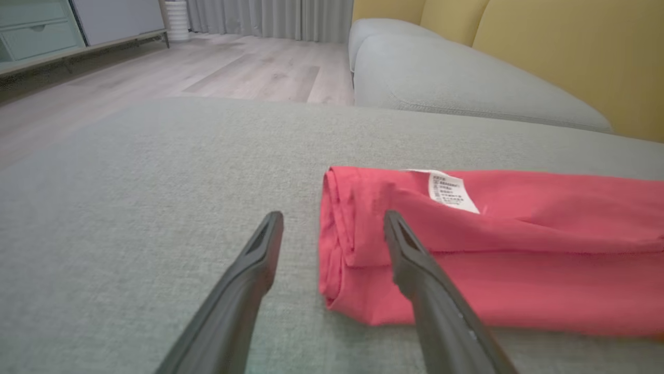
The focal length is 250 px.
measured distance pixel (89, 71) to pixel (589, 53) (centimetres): 255.2
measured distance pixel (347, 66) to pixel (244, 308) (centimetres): 242.6
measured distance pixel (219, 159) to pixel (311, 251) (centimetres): 13.2
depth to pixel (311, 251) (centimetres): 15.4
